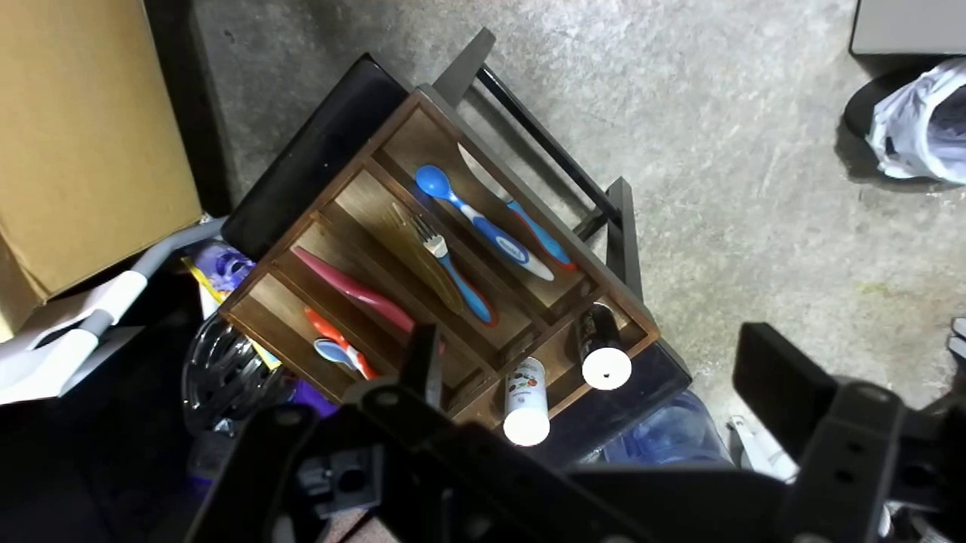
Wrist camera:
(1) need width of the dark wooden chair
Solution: ~0.050 m
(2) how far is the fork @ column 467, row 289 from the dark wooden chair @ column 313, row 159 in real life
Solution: ~0.183 m
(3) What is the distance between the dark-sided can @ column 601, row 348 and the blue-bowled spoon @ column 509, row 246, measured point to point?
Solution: ~0.120 m
